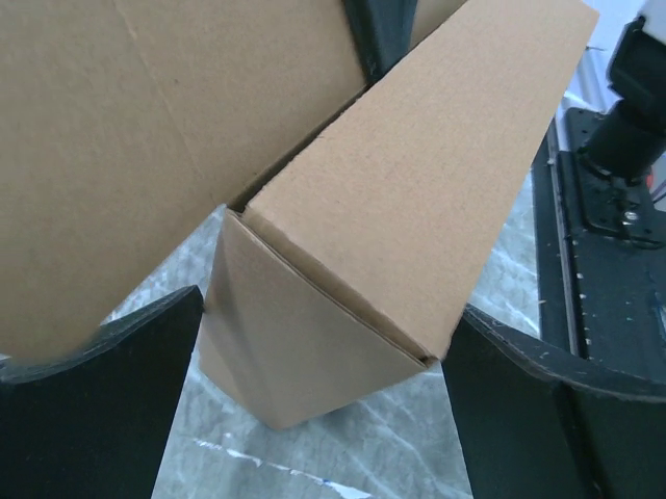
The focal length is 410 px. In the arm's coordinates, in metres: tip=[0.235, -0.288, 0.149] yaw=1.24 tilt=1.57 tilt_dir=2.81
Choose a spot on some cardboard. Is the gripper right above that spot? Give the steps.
Cardboard: pixel (348, 269)
Spot straight below the gripper: (315, 300)
Offset right in the image ≈ 0.007 m
Offset up in the image ≈ -0.023 m, ignoring height (the point only appears above the landing spot because of the viewpoint)
Image right, in the arm's axes = (cos(yaw), sin(yaw)) = (cos(1.24), sin(1.24)) = (0.325, 0.946)
Image up, in the arm's axes = (-sin(yaw), cos(yaw)) = (-0.946, 0.325)
Move = offset right × image right + offset up × image up = 0.007 × (0.325, 0.946) + (-0.023) × (-0.946, 0.325) = (0.024, -0.001) m
Target = tip + move = (0.235, -0.288) + (0.024, -0.001) = (0.259, -0.289) m
Length of the move = √(0.024² + (-0.001)²) = 0.024 m
Lined up (within 0.02 m)? 0.024 ≥ 0.02, so no
